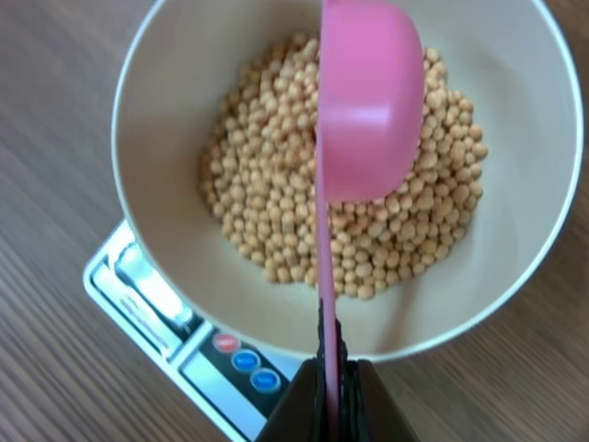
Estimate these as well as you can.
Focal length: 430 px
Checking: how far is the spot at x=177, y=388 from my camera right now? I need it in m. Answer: It's about 0.254 metres away.
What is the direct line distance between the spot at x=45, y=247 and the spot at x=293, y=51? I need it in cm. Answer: ~19.4 centimetres
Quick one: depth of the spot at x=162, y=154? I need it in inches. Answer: 7.3 inches from the camera.
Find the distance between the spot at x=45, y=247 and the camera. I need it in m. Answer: It's roughly 0.279 metres from the lens.
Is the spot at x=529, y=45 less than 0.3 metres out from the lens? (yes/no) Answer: Yes
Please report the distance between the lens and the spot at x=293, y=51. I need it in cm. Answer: Depth: 20.9 centimetres.
